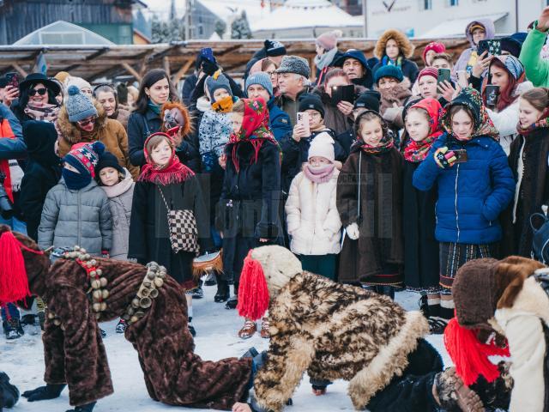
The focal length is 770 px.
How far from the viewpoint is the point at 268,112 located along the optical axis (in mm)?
5809

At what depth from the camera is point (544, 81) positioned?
654cm

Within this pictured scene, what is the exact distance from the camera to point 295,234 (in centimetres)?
585

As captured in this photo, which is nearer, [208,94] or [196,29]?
[208,94]

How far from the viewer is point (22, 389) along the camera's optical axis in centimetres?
466

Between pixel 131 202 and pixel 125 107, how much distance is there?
2792mm

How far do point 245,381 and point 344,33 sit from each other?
44085 millimetres

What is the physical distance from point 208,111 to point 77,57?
830 centimetres

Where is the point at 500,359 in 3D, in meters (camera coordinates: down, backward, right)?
(0.85, -4.26, 1.25)

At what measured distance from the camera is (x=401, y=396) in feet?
12.6

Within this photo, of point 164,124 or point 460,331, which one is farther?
point 164,124

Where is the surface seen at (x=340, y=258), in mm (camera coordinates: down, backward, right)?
(397, -5801, 500)

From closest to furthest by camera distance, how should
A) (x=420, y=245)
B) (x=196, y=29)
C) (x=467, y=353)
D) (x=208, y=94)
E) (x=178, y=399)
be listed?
1. (x=467, y=353)
2. (x=178, y=399)
3. (x=420, y=245)
4. (x=208, y=94)
5. (x=196, y=29)

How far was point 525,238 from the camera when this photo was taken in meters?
5.09

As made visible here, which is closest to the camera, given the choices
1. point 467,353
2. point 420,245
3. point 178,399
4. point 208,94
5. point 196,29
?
point 467,353

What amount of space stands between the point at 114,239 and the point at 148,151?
0.76 meters

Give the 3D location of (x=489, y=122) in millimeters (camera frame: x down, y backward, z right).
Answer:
(-567, -5227, 1457)

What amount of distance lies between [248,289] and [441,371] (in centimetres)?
108

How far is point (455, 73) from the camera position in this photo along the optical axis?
26.3 feet

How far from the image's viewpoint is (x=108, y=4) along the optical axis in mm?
36719

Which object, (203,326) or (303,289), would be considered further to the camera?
(203,326)

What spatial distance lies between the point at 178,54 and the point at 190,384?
1124 cm

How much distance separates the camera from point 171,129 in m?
6.07
